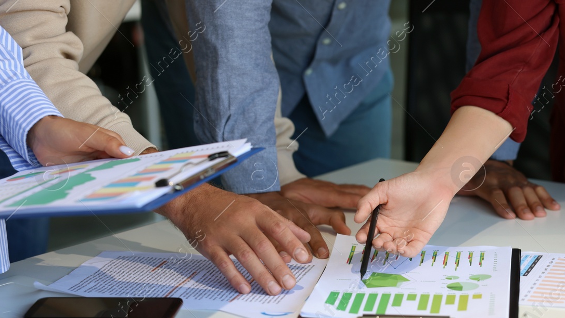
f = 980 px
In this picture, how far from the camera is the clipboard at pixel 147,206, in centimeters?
82.9
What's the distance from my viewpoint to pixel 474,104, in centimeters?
119.5
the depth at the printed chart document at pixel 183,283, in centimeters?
107.1
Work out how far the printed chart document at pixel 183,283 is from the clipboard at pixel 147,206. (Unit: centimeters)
25.1
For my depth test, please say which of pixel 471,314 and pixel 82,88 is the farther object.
pixel 82,88
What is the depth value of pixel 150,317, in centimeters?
96.2
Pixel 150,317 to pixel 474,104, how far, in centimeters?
48.5
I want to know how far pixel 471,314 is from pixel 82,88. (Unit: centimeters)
59.1
